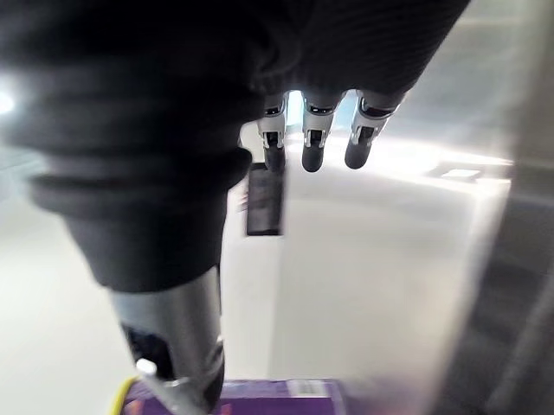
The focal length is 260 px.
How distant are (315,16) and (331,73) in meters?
0.02

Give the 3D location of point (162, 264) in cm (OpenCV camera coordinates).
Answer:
(-2.6, 1.1, 6.3)

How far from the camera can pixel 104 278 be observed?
0.07m

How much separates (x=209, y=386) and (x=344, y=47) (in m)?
0.10

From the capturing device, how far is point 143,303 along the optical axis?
6.7 centimetres

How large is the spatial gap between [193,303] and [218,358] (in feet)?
0.09

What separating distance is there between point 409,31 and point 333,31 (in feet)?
0.06

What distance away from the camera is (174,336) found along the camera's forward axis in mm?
72

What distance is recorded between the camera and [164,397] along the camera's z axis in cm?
8.2

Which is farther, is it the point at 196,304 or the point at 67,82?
the point at 196,304

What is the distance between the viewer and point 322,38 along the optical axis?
0.205ft

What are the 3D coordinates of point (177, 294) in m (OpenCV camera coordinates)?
(-0.024, 0.020, 0.067)

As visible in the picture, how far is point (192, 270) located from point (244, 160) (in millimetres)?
31

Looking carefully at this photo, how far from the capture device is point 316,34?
61 mm

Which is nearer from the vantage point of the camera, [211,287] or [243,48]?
[243,48]

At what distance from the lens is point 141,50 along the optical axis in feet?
0.13

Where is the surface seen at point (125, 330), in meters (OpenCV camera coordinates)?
(-0.040, 0.031, 0.072)

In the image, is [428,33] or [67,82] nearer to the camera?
[67,82]

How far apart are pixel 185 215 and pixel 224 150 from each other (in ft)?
0.06

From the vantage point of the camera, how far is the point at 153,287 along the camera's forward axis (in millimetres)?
65

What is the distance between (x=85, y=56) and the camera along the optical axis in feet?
0.13
